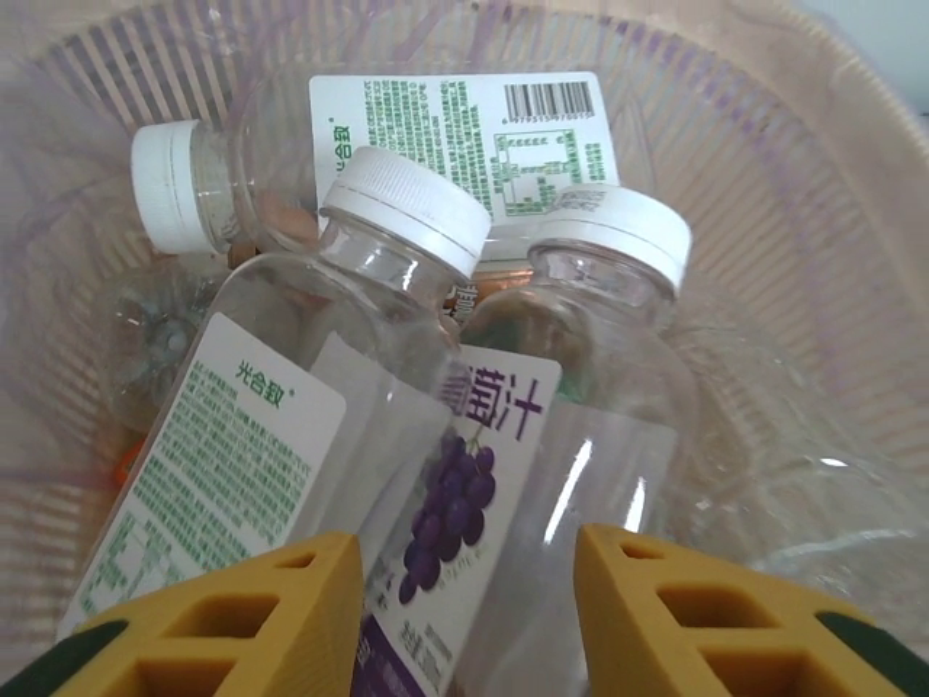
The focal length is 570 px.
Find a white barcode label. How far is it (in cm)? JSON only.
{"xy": [543, 100], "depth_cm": 17.4}
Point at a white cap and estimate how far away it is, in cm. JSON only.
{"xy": [382, 188], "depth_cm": 12.6}
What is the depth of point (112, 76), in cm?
16.6
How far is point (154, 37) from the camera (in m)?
0.17
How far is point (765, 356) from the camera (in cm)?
16.2
